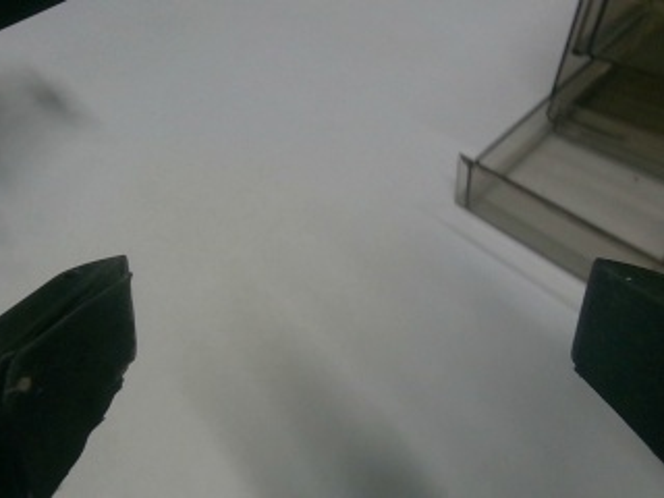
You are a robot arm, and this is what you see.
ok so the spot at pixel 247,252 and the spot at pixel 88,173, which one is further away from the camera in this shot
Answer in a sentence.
Depth comparison of the spot at pixel 247,252 and the spot at pixel 88,173: the farther is the spot at pixel 88,173.
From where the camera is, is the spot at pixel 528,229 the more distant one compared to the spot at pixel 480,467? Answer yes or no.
Yes
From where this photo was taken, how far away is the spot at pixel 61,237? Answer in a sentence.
The range from the camera to the spot at pixel 61,237 is 23.6 centimetres.
